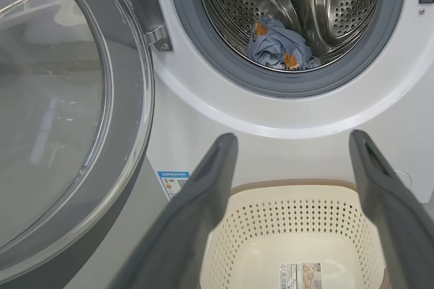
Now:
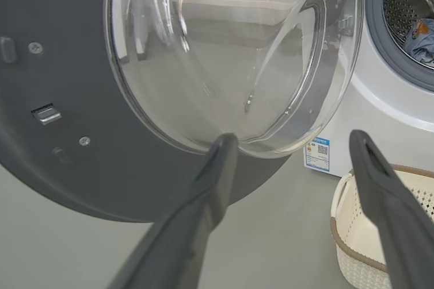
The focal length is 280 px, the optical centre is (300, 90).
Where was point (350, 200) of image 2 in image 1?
[219, 239]
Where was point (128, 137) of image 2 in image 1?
out of view
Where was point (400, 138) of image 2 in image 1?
[261, 153]
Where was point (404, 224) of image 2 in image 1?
on the gripper
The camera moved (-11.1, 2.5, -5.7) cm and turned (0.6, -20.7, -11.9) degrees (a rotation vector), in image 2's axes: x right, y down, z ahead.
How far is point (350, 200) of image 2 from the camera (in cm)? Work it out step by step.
In image 1: (219, 239)
Lens distortion: small
Corrected for the turn = (219, 239) rotated by (-0.6, 20.7, 11.9) degrees = (294, 226)
Parallax in x = 294 - 350 = -56 px
Pixels from centre = 294 - 300 = -6 px
Depth = (focal length * move right - pixels from centre * move ahead) / parallax = (280 * (-11.1) - (-6) * (-5.7)) / (-56) = (-3108 - 34.2) / (-56) = -3142.2 / (-56) = 56.1 cm
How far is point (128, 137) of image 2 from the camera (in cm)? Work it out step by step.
In image 1: out of view, so can't triangulate
Estimated depth: about 22.2 cm
